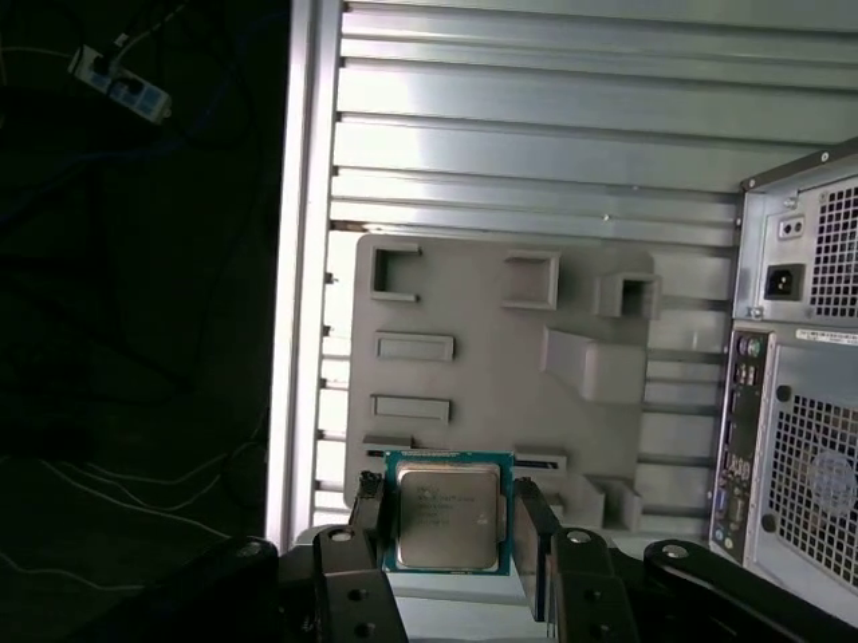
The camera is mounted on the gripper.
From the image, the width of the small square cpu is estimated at 1.3 in.
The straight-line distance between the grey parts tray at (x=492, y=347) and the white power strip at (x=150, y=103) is 46.3 in.
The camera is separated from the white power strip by 47.0 in.
